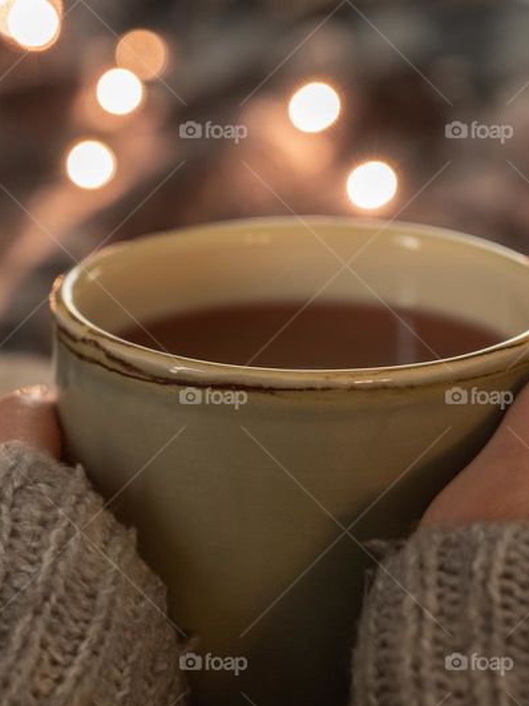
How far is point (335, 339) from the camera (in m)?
0.438
